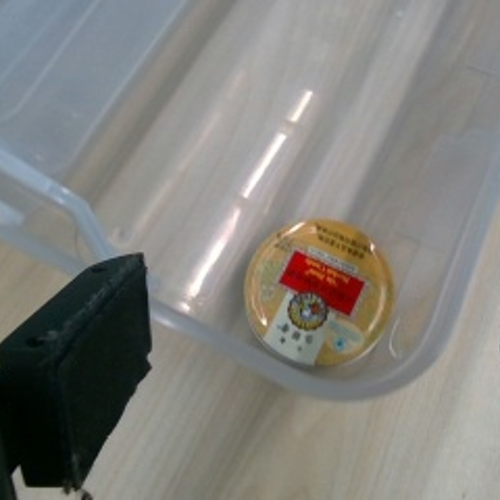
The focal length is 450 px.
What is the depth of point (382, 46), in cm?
28.7
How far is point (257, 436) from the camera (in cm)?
21.4
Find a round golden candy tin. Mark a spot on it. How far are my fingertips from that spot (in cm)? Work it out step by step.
Where the fingertips would meet: at (326, 280), depth ≈ 11.4 cm
Round golden candy tin: at (319, 288), depth ≈ 20.8 cm
Forward = object depth - fingertip depth = 20.8 - 11.4 = 9.4 cm
Right of the fingertips ≈ 0.5 cm
Down from the fingertips ≈ 1.0 cm
Total distance = √(forward² + right² + down²) = √(9.4² + 0.5² + 1.0²) = 9.5 cm
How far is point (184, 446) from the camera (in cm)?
21.4
